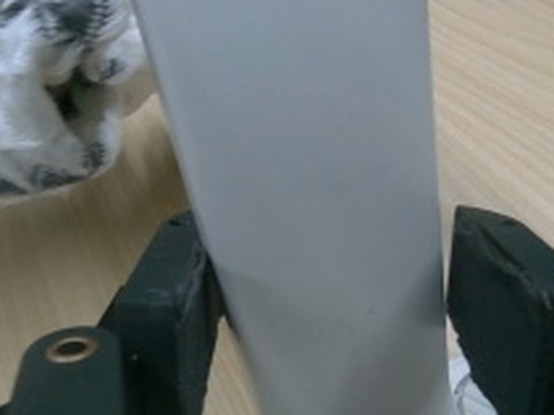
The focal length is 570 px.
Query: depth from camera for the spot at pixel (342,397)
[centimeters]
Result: 9.5 cm
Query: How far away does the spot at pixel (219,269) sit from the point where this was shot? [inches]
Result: 3.4 in
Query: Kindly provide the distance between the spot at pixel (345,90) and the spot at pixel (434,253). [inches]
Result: 1.2 in
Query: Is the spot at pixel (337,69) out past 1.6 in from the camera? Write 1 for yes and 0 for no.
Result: 1
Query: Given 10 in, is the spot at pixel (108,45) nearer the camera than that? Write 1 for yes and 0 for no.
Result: 1
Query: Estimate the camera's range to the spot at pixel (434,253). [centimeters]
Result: 8.9 cm
